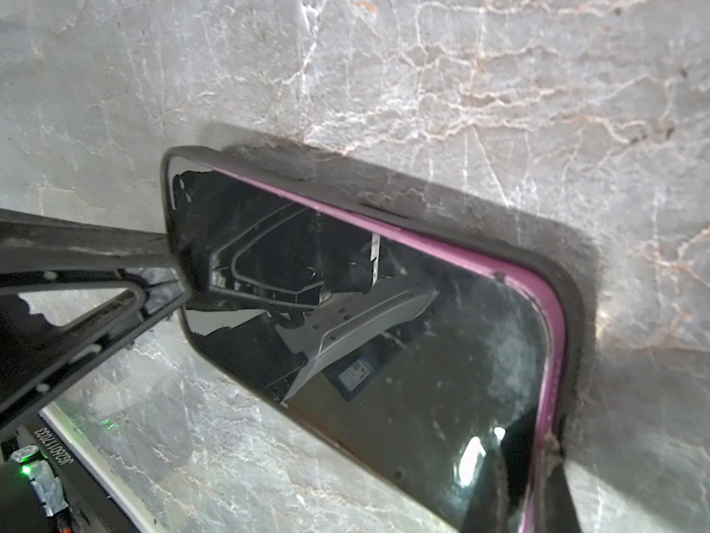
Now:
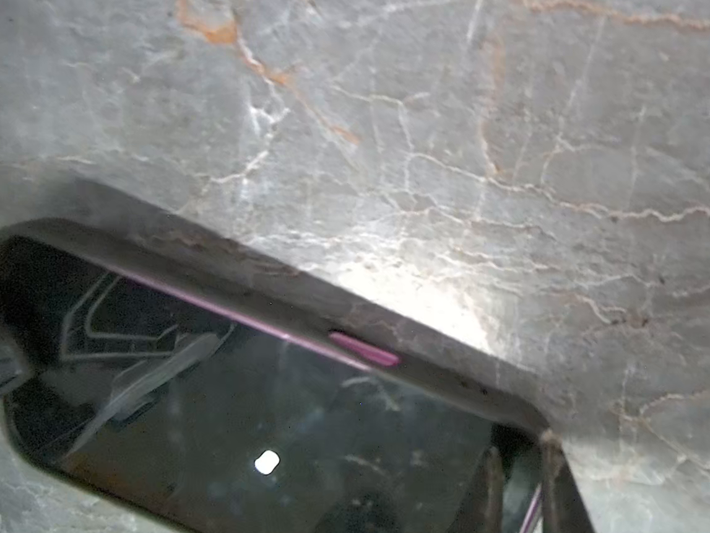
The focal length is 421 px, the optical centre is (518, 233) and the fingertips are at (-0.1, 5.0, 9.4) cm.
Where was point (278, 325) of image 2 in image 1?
[317, 197]
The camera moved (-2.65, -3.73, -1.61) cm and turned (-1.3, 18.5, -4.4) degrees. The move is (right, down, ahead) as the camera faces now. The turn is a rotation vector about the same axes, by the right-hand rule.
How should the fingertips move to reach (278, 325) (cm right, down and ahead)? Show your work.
Same point in image 1: (317, 197)
Lens distortion: small
Without the rotation = (317, 197) rotated by (1.3, -18.5, 4.4) degrees = (115, 151)
Parallax in y = 151 - 325 = -174 px
Pixels from centre = 151 - 233 = -82 px
Depth = (focal length * move down - pixels from centre * move ahead) / parallax = (421 * (-3.73) - (-82) * (-1.61)) / (-174) = (-1570.33 - 132.02) / (-174) = -1702.35 / (-174) = 9.8 cm
Right of the camera = (x - centre x) * depth / focal length = (278 - 518) * 9.8 / 421 = -5.6 cm
Down from the camera = (y - centre y) * depth / focal length = (325 - 233) * 9.8 / 421 = 2.1 cm
Offset = (right, down, depth) - fingertips = (-5.6, 2.1, 9.8) - (-0.1, 5.0, 9.4) = (-5.5, -2.9, 0.4) cm
Between the fingers? no
